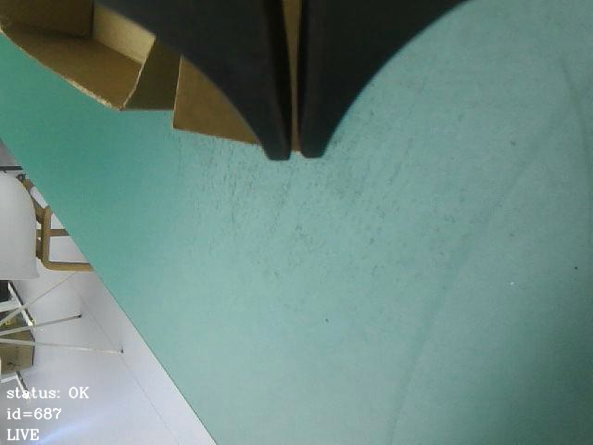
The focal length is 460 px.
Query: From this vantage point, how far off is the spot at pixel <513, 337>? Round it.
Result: 28 centimetres
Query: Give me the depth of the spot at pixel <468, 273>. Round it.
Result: 29 centimetres
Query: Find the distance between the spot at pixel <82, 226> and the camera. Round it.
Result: 71 centimetres
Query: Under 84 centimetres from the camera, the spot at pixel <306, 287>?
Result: yes
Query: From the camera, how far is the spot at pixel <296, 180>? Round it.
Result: 38 centimetres
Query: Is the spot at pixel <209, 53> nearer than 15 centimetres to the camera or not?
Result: yes
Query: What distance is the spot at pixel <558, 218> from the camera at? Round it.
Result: 25 centimetres
